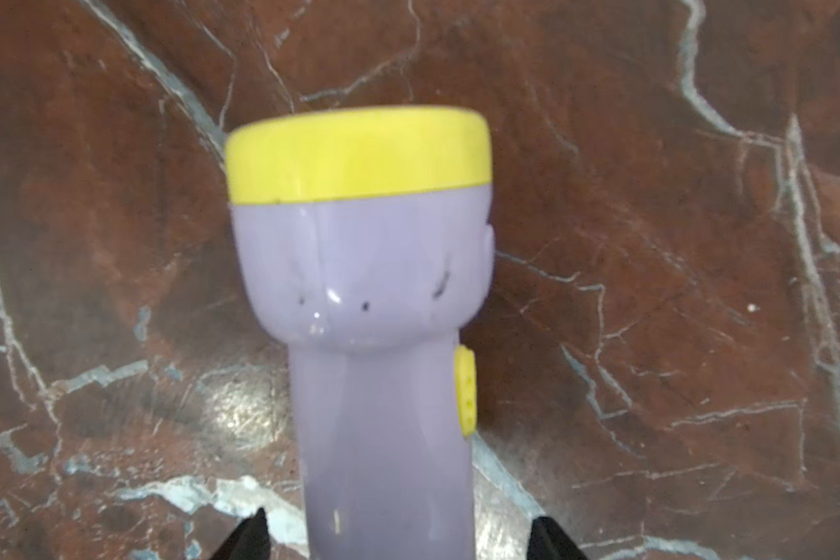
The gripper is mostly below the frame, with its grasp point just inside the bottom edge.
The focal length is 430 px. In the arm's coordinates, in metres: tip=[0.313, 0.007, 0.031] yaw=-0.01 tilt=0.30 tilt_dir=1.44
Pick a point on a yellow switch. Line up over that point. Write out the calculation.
Yellow switch: pixel (466, 359)
Going straight down, the gripper lands at: (397, 539)
Error right in the picture ~ 0.013 m
Error up in the picture ~ 0.041 m
Picture right, in the arm's axes = (cos(yaw), sin(yaw)) = (cos(-0.01), sin(-0.01)) = (1.000, -0.010)
Picture up, in the arm's axes = (-sin(yaw), cos(yaw)) = (0.010, 1.000)
Move = error right * picture right + error up * picture up = 0.013 * (1.000, -0.010) + 0.041 * (0.010, 1.000) = (0.013, 0.041) m
New position = tip + move = (0.313, 0.007) + (0.013, 0.041) = (0.326, 0.048) m
Distance to move = sqrt(0.013**2 + 0.041**2) = 0.043 m
Lined up to begin with (within 0.02 m)? 0.043 >= 0.02, so no
